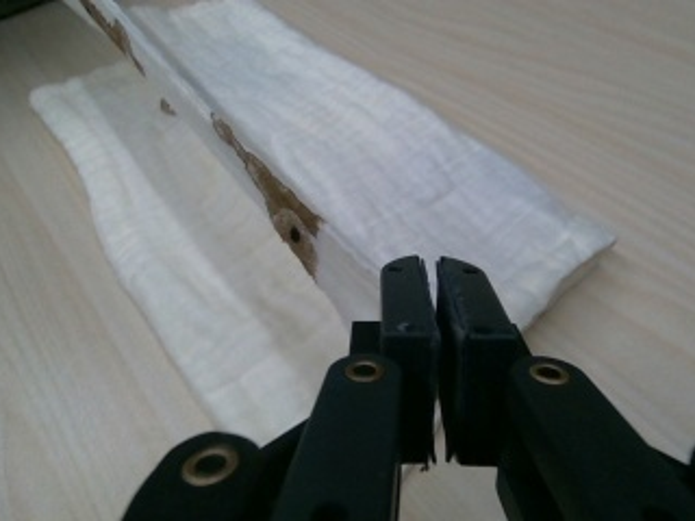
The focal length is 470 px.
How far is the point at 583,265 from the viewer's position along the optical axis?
0.567ft

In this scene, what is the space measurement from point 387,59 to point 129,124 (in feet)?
0.487

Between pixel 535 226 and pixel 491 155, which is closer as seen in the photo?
pixel 535 226

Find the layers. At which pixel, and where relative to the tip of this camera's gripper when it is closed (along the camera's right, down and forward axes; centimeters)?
[172,283], offset (-8.8, 0.3, 8.7)

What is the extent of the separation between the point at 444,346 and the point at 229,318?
0.119 m

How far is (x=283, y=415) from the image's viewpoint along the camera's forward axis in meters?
0.158

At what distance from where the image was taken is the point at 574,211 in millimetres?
192

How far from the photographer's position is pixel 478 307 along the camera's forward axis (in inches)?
3.16

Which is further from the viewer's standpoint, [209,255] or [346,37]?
[346,37]

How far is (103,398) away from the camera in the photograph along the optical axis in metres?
0.172

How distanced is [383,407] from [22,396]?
0.168 m

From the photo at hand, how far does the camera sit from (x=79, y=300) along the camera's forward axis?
199mm

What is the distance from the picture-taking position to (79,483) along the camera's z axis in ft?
0.510

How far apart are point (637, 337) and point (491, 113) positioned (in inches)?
5.18

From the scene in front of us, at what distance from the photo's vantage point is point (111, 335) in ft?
0.613

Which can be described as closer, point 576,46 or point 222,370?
point 222,370

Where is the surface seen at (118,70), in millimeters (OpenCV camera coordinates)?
(-140, -117, 299)

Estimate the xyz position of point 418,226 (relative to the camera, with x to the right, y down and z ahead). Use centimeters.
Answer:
(3.0, -1.4, 19.9)
